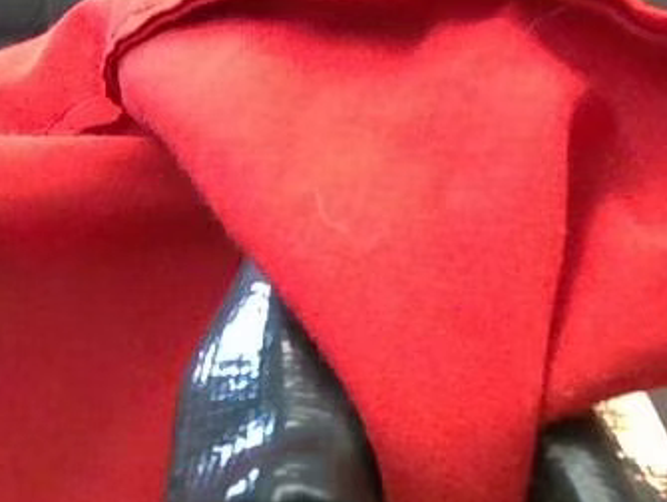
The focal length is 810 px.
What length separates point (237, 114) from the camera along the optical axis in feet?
0.218

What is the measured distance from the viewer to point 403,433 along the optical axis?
0.055 meters

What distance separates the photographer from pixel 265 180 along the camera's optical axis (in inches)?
2.49

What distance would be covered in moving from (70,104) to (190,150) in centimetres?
3.2

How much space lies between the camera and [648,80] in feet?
0.222

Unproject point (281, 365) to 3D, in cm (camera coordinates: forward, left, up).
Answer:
(5.7, 0.4, -0.8)

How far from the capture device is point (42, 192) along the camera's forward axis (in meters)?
0.085

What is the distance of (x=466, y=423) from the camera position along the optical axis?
0.184 feet

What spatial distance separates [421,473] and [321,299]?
0.54 inches

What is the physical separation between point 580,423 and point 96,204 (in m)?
0.053

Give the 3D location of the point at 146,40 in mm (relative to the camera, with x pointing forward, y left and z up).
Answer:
(76, 18, 20)

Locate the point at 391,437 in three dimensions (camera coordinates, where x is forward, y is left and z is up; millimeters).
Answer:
(56, -4, -13)

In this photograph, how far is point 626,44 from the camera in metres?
0.067

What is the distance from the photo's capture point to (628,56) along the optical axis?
6.7 centimetres

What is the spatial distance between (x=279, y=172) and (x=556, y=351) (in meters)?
0.025

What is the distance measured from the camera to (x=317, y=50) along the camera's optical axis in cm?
7.0

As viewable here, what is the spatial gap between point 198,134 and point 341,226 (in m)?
0.016
